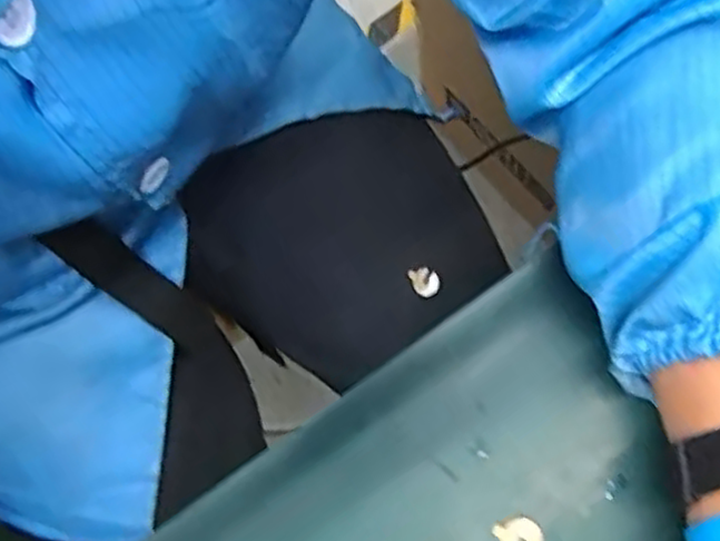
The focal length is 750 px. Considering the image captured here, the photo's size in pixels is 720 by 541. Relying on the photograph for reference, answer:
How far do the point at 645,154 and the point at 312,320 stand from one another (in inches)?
11.58

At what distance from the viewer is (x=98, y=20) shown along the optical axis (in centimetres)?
28.0

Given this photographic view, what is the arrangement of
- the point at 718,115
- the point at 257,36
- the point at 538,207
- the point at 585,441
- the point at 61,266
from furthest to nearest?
1. the point at 538,207
2. the point at 61,266
3. the point at 257,36
4. the point at 585,441
5. the point at 718,115

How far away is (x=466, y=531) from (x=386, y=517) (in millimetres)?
35

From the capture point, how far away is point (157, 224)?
49.9cm

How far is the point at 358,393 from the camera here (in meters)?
0.337

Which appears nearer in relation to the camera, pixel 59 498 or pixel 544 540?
pixel 544 540

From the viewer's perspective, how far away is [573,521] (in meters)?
0.306

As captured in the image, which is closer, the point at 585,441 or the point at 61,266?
the point at 585,441

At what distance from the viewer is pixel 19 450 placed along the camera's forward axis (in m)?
0.527

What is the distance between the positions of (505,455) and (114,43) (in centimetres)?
22.4

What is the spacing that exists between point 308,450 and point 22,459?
0.292 meters

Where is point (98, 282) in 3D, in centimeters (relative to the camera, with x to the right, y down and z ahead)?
(-16.5, 0.9, 49.8)

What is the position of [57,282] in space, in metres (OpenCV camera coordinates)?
(-0.193, 0.009, 0.504)

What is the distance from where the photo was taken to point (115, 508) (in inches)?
21.05

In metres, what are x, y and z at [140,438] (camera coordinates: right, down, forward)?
(-0.153, 0.119, 0.539)

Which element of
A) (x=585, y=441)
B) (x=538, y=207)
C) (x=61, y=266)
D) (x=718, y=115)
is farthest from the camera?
(x=538, y=207)

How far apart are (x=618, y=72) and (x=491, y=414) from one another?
6.05 inches

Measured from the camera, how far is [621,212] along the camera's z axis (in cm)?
29.5

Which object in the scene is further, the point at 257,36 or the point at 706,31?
the point at 257,36

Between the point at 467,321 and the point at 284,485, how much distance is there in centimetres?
10.8

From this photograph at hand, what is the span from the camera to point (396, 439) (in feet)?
1.076

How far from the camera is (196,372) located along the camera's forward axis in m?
0.570
